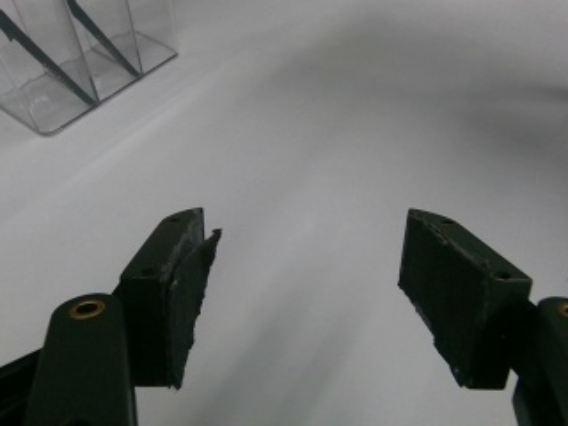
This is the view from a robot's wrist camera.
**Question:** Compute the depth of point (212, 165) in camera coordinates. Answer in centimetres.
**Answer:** 24.2 centimetres

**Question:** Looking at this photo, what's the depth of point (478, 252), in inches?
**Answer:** 3.1 inches

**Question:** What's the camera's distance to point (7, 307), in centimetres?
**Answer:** 17.8 centimetres

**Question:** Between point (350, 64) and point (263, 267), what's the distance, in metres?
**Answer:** 0.202 metres

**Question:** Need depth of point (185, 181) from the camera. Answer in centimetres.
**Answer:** 23.3 centimetres

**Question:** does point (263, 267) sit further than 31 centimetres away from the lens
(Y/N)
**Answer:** N

